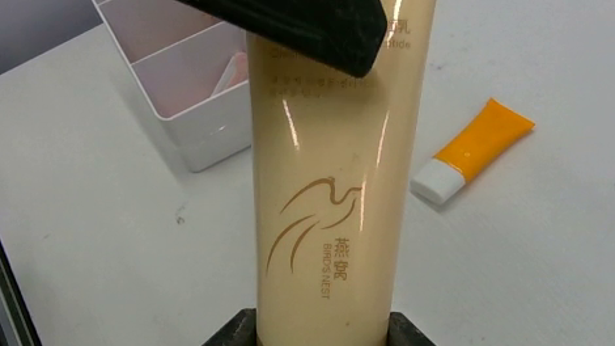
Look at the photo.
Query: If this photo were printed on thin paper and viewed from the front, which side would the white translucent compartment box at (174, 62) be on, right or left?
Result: left
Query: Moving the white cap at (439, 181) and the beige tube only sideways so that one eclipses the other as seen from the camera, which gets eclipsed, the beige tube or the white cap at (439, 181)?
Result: the white cap
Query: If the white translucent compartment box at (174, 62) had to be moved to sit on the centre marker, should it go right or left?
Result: right
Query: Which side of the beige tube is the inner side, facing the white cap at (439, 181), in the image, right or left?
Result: right
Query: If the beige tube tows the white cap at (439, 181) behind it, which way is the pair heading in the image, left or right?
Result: left
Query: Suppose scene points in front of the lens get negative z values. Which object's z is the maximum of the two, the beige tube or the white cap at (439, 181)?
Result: the beige tube
